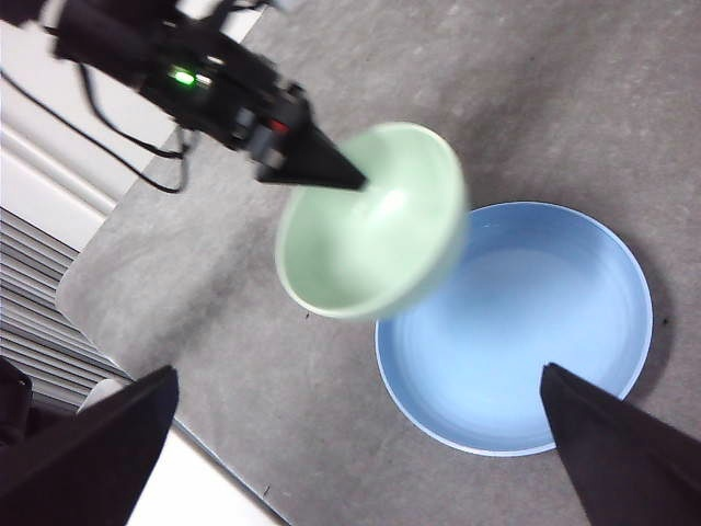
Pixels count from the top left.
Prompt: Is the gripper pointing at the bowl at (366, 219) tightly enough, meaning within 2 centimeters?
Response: No.

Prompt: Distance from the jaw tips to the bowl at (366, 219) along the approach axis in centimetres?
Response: 27.6 centimeters.

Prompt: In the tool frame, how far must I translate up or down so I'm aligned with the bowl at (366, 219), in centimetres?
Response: Down by 3.9 centimeters.

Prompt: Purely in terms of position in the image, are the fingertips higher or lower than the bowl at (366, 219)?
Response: Lower.

